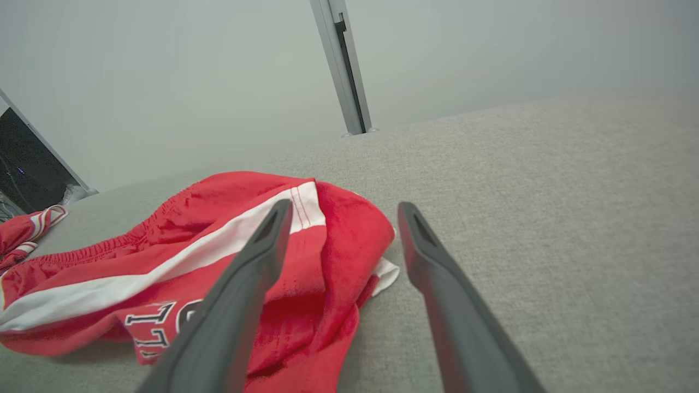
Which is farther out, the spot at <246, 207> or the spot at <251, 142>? the spot at <251, 142>
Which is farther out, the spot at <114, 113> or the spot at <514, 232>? the spot at <114, 113>
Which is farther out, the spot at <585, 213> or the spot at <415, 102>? the spot at <415, 102>
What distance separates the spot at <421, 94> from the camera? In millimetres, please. around 614 mm
